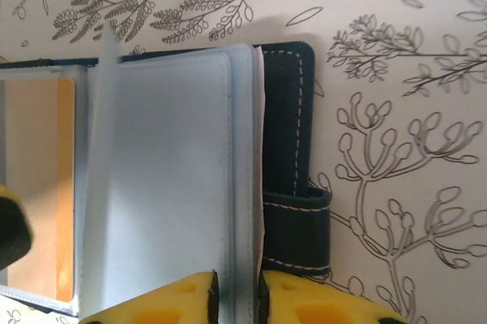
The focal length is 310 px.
Q1. In the picture, is moving to the yellow-orange card at (40, 190) from the centre a move away from or towards the right edge?
A1. away from

Q2. Sorting detections by x ascending, would the yellow-orange card at (40, 190) come after or before an object sitting exactly at the image centre?
A2. before

